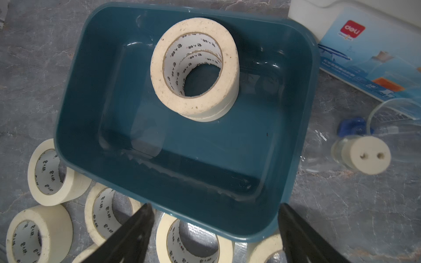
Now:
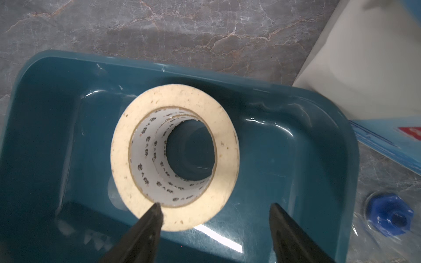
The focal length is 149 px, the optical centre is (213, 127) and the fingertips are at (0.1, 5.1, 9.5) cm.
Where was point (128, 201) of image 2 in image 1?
[160, 95]
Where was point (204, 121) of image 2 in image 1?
[215, 41]
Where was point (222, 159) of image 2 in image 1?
[226, 64]
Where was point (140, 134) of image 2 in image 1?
[170, 55]
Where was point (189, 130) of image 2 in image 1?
[203, 72]
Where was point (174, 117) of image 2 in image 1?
[193, 52]
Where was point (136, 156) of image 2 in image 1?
[167, 70]
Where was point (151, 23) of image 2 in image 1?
out of view
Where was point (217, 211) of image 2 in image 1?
[221, 99]
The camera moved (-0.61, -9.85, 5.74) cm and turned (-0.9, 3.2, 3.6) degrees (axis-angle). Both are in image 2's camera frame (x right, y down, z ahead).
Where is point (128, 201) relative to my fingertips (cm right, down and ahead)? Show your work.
In image 1: (160, 95)
Lens distortion: small
Without the rotation = (160, 95) rotated by (0.9, -3.2, -3.6) degrees = (148, 96)
Parallax in y = 96 - 201 = -105 px
Pixels from centre = 96 - 127 = -31 px
Depth = (focal length * move down - pixels from centre * move ahead) / parallax = (149 * (-9.85) - (-31) * 5.74) / (-105) = (-1467.65 - (-177.94)) / (-105) = -1289.71 / (-105) = 12.3 cm
Right of the camera: about -7.1 cm
Down from the camera: about 5.7 cm
Offset = (right, down, depth) - fingertips = (-7.1, 5.7, 12.3) - (0.1, 5.1, 9.5) = (-7.2, 0.6, 2.8) cm
Is that point where the fingertips would close? no
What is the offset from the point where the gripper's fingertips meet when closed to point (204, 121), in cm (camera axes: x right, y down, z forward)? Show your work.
In image 1: (215, 41)
Lens distortion: small
Without the rotation = (215, 41) rotated by (0.9, -3.2, -3.6) degrees = (201, 38)
Parallax in y = 38 - 121 = -83 px
Pixels from centre = 38 - 127 = -89 px
Depth = (focal length * move down - pixels from centre * move ahead) / parallax = (149 * (-9.85) - (-89) * 5.74) / (-83) = (-1467.65 - (-510.86)) / (-83) = -956.79 / (-83) = 11.5 cm
Right of the camera = (x - centre x) * depth / focal length = (204 - 213) * 11.5 / 149 = -0.7 cm
Down from the camera = (y - centre y) * depth / focal length = (121 - 127) * 11.5 / 149 = -0.5 cm
Offset = (right, down, depth) - fingertips = (-0.7, -0.5, 11.5) - (0.1, 5.1, 9.5) = (-0.8, -5.6, 2.0) cm
Is that point where the fingertips would close? no
